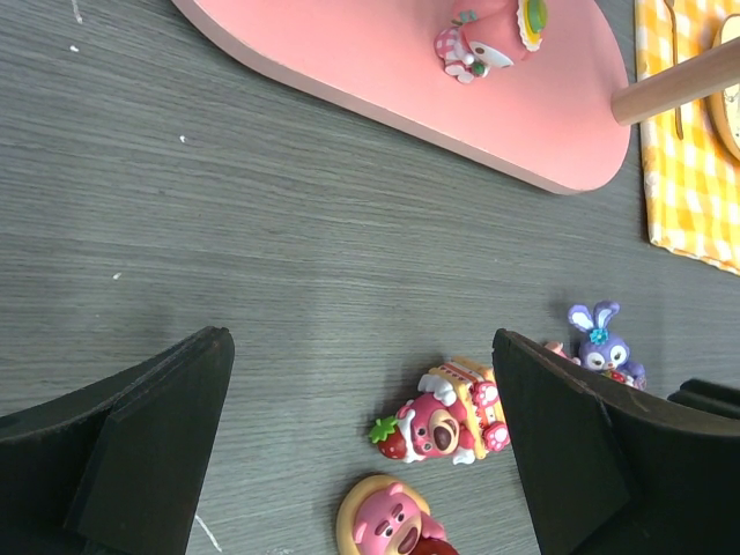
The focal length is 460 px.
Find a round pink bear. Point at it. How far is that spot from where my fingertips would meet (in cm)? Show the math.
Where the fingertips would meet: at (360, 335), depth ~ 14.9 cm
Round pink bear: at (391, 523), depth ~ 22.4 cm
Ahead = object depth - fingertip depth = 22.4 - 14.9 = 7.5 cm
Right of the fingertips ~ 1.3 cm
Down from the fingertips ~ 10.2 cm
Straight-line distance = sqrt(ahead**2 + right**2 + down**2) = sqrt(7.5**2 + 1.3**2 + 10.2**2) = 12.7 cm
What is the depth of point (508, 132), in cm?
30.1
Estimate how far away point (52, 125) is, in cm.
19.0
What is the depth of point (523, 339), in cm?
12.7
